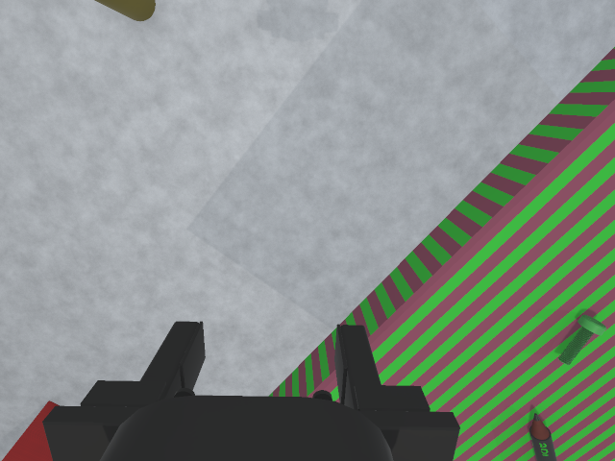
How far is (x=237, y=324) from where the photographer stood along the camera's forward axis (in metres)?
1.26

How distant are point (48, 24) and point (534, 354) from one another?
122.8cm

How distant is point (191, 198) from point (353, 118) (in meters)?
0.54

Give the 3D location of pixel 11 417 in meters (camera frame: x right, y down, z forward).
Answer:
(-1.126, 0.710, 1.358)

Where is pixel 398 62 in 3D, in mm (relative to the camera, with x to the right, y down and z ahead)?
(253, -466, 994)

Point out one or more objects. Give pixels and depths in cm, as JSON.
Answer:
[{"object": "bolt", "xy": [581, 338], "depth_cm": 15.7}]

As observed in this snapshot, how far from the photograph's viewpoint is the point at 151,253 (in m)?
1.15

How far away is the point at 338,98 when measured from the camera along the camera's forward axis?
1.02m

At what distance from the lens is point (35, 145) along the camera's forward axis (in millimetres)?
1020

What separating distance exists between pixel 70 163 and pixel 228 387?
94.0 cm

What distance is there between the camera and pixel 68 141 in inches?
40.22

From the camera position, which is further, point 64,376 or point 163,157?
point 64,376

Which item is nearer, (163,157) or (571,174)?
(571,174)

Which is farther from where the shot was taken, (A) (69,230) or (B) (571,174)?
(A) (69,230)

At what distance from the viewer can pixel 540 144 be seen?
0.484 ft

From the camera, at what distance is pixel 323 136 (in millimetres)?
1054

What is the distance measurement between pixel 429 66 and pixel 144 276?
3.559 ft

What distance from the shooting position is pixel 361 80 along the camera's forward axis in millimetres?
1005
